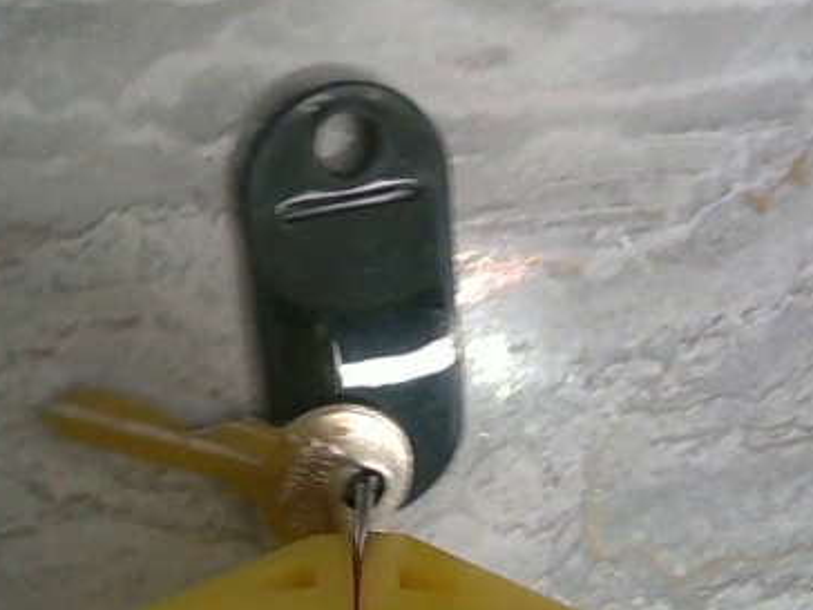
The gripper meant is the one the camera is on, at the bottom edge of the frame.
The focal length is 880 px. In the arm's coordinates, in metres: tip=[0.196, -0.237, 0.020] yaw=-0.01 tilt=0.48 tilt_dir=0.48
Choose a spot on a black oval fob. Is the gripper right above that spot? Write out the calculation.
Black oval fob: at (351, 269)
Going straight down, the gripper lands at: (320, 548)
Offset right in the picture ≈ 0.003 m
Offset up in the picture ≈ 0.033 m
Picture right, in the arm's axes = (cos(yaw), sin(yaw)) = (cos(-0.01), sin(-0.01)) = (1.000, -0.010)
Picture up, in the arm's axes = (-sin(yaw), cos(yaw)) = (0.010, 1.000)
Move = offset right × picture right + offset up × picture up = 0.003 × (1.000, -0.010) + 0.033 × (0.010, 1.000) = (0.003, 0.033) m
New position = tip + move = (0.196, -0.237) + (0.003, 0.033) = (0.199, -0.204) m
Length of the move = √(0.003² + 0.033²) = 0.033 m
Lined up (within 0.02 m)? 0.033 ≥ 0.02, so no
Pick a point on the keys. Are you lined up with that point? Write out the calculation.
Keys: at (287, 461)
Going straight down, the gripper lands at: (320, 548)
Offset right in the picture ≈ -0.005 m
Offset up in the picture ≈ 0.014 m
Picture right, in the arm's axes = (cos(yaw), sin(yaw)) = (cos(-0.01), sin(-0.01)) = (1.000, -0.010)
Picture up, in the arm's axes = (-sin(yaw), cos(yaw)) = (0.010, 1.000)
Move = offset right × picture right + offset up × picture up = -0.005 × (1.000, -0.010) + 0.014 × (0.010, 1.000) = (-0.005, 0.014) m
New position = tip + move = (0.196, -0.237) + (-0.005, 0.014) = (0.191, -0.223) m
Length of the move = √((-0.005)² + 0.014²) = 0.015 m
Lined up (within 0.02 m)? 0.015 < 0.02, so yes
